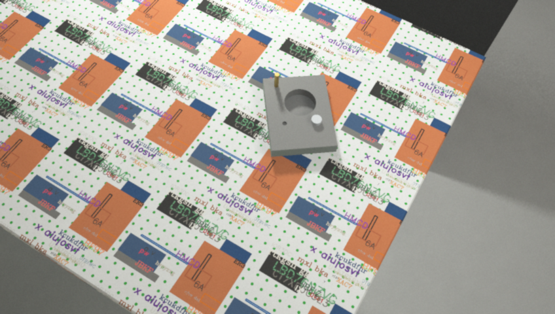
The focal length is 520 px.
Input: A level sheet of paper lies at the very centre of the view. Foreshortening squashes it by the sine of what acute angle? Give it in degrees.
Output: 62
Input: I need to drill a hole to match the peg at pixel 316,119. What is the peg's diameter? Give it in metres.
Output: 0.015
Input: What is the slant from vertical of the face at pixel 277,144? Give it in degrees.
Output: 90
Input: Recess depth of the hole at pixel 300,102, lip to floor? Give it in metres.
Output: 0.015
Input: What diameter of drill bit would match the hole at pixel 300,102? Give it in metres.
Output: 0.046
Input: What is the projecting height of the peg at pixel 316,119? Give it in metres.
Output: 0.006
